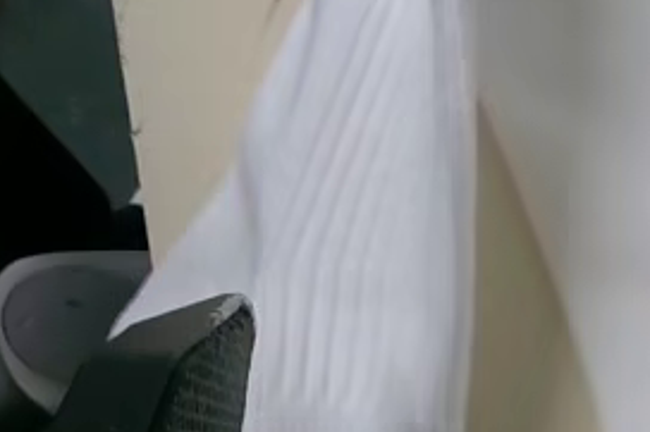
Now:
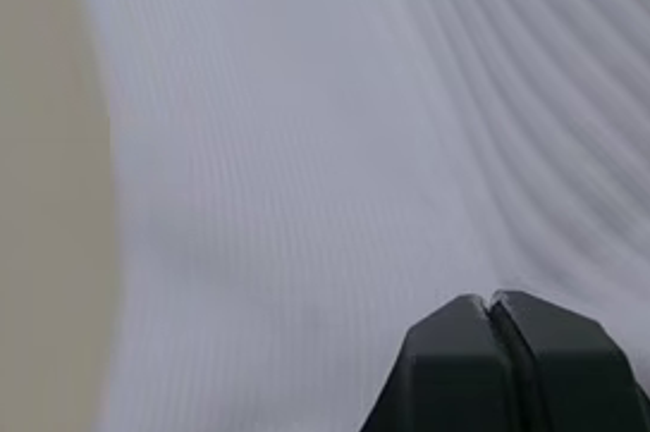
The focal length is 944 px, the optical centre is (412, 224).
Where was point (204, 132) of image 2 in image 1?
[647, 220]
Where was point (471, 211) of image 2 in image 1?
out of view
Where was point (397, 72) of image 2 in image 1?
out of view
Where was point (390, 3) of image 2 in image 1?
out of view
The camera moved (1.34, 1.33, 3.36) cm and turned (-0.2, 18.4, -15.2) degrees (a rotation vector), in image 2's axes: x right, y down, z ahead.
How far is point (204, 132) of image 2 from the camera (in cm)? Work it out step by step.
Match in image 1: (647, 220)
Lens distortion: small
Without the rotation = (647, 220) rotated by (0.2, -18.4, 15.2) degrees = (336, 237)
Disparity in x = 336 - 204 = 132 px
Pixels from centre = 336 - 412 = -76 px
Depth = (focal length × move right - pixels from centre × move ahead) / disparity = (944 × 1.34 - (-76) × 3.36) / 132 = (1264.96 - (-255.36)) / 132 = 1520.32 / 132 = 11.5 cm
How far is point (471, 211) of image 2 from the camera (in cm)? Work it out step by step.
Match in image 1: out of view, so can't triangulate
Estimated depth ≈ 10.8 cm
